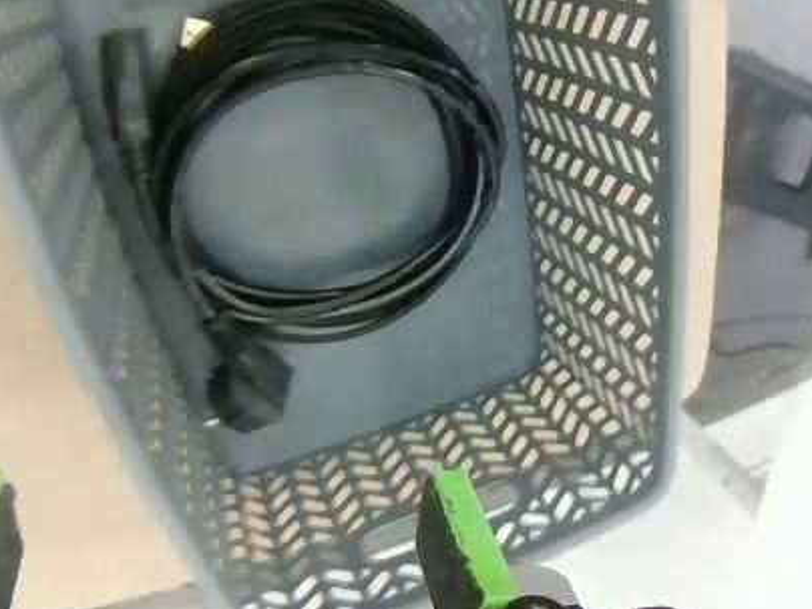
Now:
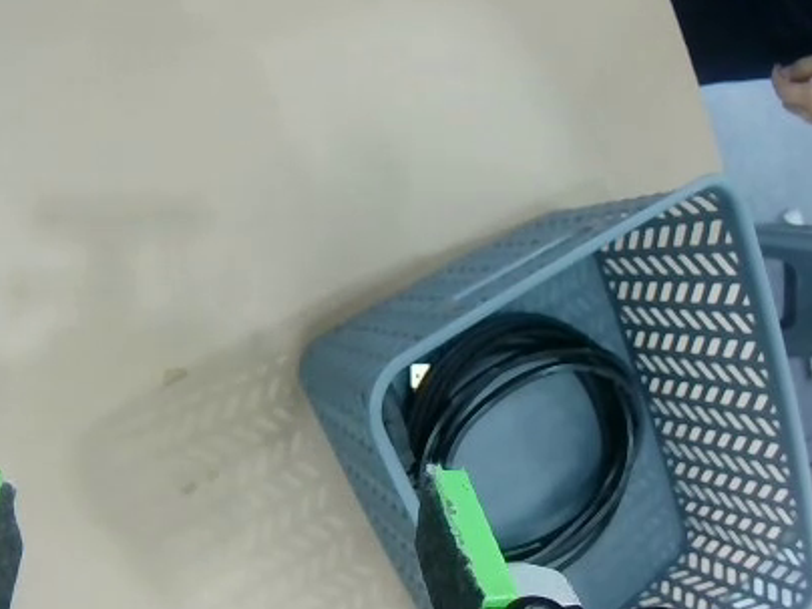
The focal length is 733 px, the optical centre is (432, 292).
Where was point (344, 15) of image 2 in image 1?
out of view
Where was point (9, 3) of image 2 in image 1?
out of view
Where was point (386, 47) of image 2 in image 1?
out of view
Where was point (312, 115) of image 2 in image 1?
out of view
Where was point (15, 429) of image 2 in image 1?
out of view
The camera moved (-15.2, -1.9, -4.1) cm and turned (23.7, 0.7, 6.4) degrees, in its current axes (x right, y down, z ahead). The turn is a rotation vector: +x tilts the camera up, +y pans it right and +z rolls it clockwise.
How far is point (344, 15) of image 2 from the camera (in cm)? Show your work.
Match in image 1: out of view, so can't triangulate
Depth by eye: about 36.8 cm
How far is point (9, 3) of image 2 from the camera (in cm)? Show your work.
Match in image 1: out of view, so can't triangulate
Depth by eye: about 33.2 cm
